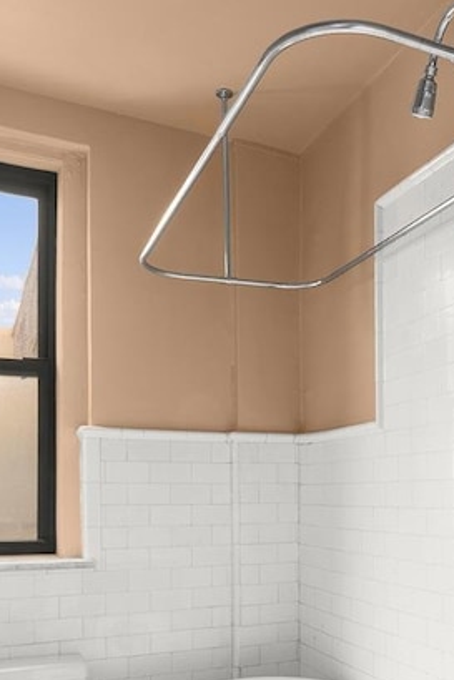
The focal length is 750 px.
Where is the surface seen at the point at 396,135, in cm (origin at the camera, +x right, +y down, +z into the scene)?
(57, -65, 258)

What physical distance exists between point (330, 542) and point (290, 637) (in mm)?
494

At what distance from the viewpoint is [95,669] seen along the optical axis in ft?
8.82

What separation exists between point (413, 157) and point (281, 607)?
1.76m

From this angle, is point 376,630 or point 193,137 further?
point 193,137

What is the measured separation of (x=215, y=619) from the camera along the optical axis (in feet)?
9.36

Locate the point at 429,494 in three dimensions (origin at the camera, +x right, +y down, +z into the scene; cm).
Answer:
(61, 46, 217)

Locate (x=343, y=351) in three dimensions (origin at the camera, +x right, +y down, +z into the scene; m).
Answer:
(0.44, 0.05, 2.84)

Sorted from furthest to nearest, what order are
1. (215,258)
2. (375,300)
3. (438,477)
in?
(215,258), (375,300), (438,477)

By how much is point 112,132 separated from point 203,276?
85 centimetres

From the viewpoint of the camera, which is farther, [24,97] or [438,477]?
[24,97]

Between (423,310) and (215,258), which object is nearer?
(423,310)

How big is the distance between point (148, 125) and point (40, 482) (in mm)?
1434

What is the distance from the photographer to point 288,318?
3225 millimetres

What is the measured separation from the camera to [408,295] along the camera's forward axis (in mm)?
2421

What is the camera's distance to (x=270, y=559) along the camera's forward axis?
9.74 ft

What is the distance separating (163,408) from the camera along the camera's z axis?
299 centimetres

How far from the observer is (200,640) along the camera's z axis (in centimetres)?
282

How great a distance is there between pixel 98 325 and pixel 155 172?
65 cm

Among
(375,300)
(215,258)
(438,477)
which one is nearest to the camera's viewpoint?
(438,477)

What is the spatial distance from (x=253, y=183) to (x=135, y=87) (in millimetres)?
584

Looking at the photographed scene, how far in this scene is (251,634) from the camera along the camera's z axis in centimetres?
288

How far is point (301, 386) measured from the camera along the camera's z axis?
10.4 feet
